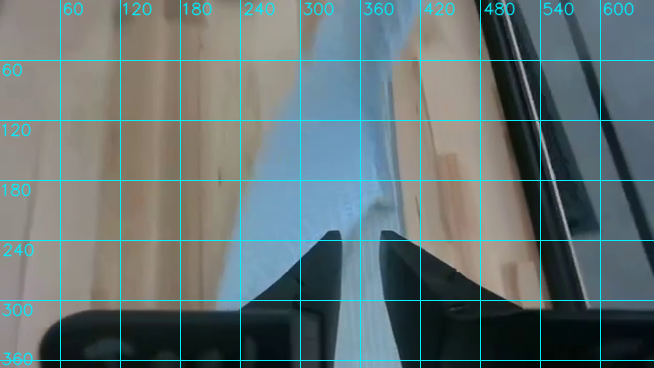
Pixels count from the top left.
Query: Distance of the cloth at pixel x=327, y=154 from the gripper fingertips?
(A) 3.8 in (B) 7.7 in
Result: (B)
